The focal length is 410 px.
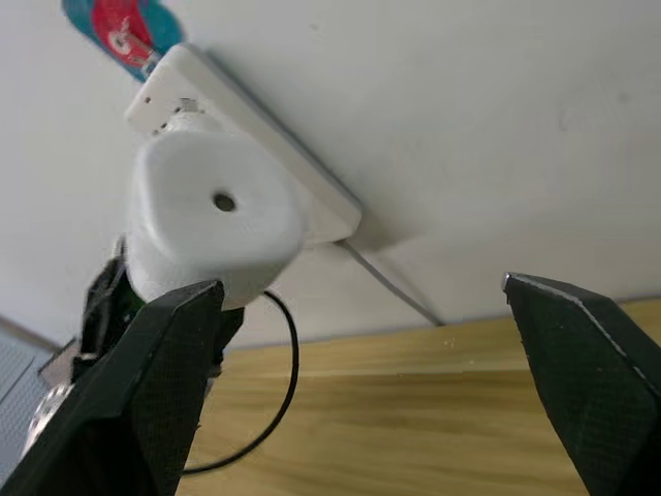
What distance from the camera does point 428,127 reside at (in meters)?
0.255

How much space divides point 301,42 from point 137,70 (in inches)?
5.23

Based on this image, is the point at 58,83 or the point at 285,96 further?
the point at 58,83

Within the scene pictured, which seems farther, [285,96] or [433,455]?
[433,455]

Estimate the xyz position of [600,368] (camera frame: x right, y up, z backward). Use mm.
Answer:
(46, -21, -68)

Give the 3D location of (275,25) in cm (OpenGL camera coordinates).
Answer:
(-3.2, 12.9, -23.6)

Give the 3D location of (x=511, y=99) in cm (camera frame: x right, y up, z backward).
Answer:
(10.1, 8.1, -22.3)

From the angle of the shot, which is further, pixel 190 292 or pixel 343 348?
pixel 343 348

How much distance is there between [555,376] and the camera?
0.081 meters

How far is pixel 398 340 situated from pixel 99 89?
37.2 cm

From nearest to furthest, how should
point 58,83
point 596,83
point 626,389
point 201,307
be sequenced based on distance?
1. point 626,389
2. point 201,307
3. point 596,83
4. point 58,83

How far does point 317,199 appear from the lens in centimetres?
30.4

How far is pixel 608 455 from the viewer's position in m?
0.066

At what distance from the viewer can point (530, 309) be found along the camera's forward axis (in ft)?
0.303

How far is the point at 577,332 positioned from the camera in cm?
7.4

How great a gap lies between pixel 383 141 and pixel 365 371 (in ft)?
0.919

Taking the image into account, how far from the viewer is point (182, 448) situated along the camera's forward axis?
0.072 m

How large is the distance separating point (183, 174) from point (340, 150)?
17.3 centimetres

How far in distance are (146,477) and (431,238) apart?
0.986ft

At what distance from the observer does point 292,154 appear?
0.909 ft

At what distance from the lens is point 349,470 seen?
39.3 cm

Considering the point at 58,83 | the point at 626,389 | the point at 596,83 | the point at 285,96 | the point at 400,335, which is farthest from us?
the point at 400,335
